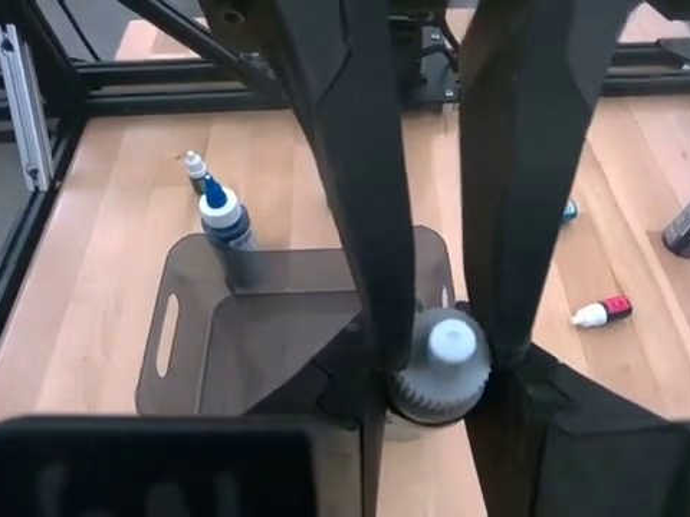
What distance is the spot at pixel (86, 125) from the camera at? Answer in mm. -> 537 mm
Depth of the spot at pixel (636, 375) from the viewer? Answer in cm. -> 34.6 cm
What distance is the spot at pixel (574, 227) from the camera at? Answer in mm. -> 425 mm
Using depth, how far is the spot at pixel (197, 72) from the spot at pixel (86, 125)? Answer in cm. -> 13.7 cm
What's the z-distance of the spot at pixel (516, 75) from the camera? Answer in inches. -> 2.5 in
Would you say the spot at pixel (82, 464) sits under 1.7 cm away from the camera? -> No
